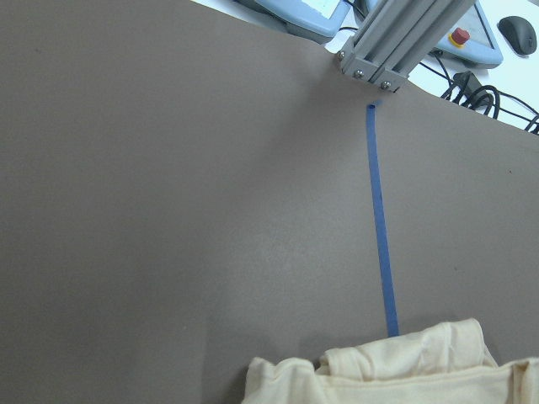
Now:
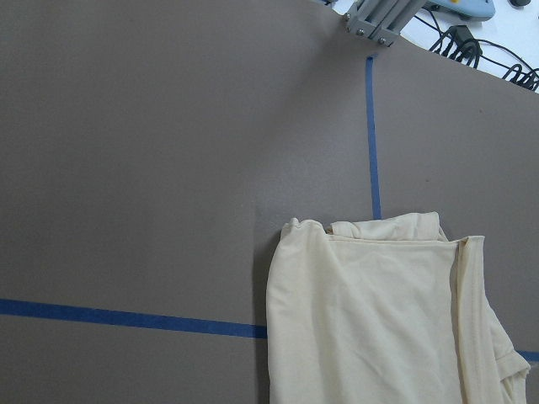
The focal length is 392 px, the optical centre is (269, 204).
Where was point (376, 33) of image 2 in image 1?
[378, 75]
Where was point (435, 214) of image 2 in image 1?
[475, 323]
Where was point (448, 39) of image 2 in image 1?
[458, 88]
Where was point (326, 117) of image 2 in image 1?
[316, 183]
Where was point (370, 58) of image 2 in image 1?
[372, 106]
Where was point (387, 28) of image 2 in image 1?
[393, 69]
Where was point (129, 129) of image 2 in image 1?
[6, 208]
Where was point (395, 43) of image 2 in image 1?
[402, 88]
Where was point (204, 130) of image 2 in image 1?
[132, 206]
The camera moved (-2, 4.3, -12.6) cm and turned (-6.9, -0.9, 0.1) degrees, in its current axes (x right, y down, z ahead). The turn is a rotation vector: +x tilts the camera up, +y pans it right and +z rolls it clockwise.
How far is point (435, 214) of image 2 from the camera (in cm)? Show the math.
Same point in image 1: (475, 323)
Lens distortion: small
Without the rotation = (475, 323) rotated by (6.9, 0.9, -0.1) degrees = (477, 273)
Disparity in y = 273 − 214 = 59 px
Pixels from centre = 273 − 204 = 69 px
Depth = (focal length × move down − pixels from centre × move ahead) ÷ disparity = (392 × 4.3 − 69 × (-12.6)) ÷ 59 = (1685.6 − (-869.4)) ÷ 59 = 2555 ÷ 59 = 43.3 cm
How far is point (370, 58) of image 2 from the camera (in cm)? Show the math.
Same point in image 1: (372, 106)
Lens distortion: small
Without the rotation = (372, 106) rotated by (6.9, 0.9, -0.1) degrees = (383, 53)
Disparity in x = 383 − 370 = 13 px
Pixels from centre = 383 − 269 = 114 px
Depth = (focal length × move right − pixels from centre × move ahead) ÷ disparity = (392 × (-2) − 114 × (-12.6)) ÷ 13 = (-784 − (-1436.4)) ÷ 13 = 652.4 ÷ 13 = 50.2 cm
